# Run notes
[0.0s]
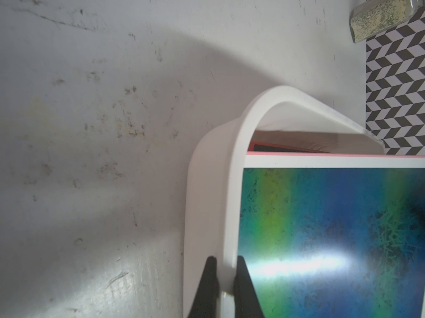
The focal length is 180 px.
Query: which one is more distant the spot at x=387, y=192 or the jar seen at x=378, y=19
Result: The jar seen at x=378, y=19, I'd say.
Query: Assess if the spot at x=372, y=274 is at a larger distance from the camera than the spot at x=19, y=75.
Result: yes
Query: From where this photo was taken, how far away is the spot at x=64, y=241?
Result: I'd say 0.094m.
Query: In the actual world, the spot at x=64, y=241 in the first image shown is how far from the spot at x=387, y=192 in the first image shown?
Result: Close to 0.248m.
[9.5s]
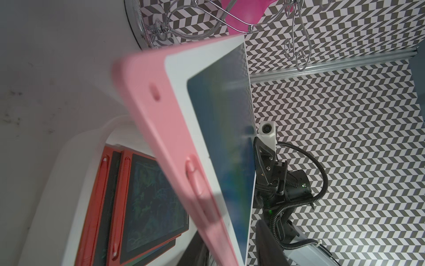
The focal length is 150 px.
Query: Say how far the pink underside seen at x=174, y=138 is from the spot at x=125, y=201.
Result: I'd say 0.202m.
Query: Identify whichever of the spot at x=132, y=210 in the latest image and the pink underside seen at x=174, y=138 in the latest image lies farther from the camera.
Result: My answer is the spot at x=132, y=210 in the latest image.
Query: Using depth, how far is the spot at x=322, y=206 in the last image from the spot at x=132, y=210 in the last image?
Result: Somewhere around 0.720m.
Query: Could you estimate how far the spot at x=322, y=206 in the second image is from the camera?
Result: The camera is 0.633m from the spot at x=322, y=206 in the second image.
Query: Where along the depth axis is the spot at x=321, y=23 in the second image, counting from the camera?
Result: That's 0.479m.
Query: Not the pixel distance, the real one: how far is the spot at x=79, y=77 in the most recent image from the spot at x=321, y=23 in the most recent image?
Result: Around 0.648m, point to point.
